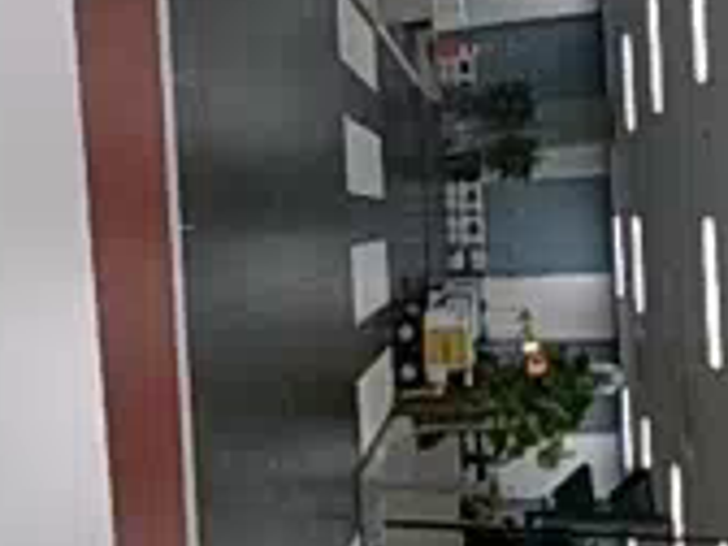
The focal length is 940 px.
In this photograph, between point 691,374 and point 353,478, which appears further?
point 691,374

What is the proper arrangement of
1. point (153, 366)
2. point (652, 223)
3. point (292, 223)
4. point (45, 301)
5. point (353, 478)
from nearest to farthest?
point (45, 301) → point (153, 366) → point (292, 223) → point (353, 478) → point (652, 223)

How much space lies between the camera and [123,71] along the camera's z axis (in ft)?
9.000

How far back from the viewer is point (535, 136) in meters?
9.911

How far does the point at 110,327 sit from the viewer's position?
2.575m

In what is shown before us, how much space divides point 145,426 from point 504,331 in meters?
7.544

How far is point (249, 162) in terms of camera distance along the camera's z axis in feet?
13.716

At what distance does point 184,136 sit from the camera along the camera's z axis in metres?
3.285

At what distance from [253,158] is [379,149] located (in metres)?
4.382

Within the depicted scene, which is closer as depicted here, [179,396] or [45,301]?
[45,301]

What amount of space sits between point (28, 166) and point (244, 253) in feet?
11.492

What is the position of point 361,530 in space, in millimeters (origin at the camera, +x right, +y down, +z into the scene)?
(-45, 1773, 6660)

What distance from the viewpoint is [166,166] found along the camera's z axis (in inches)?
121.68

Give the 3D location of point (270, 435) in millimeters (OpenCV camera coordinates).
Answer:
(-436, 739, 4314)

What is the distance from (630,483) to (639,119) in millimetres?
3937

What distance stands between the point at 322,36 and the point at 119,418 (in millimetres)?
4014

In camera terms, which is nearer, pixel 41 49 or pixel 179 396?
pixel 41 49

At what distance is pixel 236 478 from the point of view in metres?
3.758

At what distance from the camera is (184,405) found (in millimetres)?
3164

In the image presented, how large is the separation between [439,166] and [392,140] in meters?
1.153

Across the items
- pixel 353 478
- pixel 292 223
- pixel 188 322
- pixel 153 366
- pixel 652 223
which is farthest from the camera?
pixel 652 223

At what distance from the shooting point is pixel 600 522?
664.9cm

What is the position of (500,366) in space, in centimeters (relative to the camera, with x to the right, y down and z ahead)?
(126.3, 89.8, 962.7)
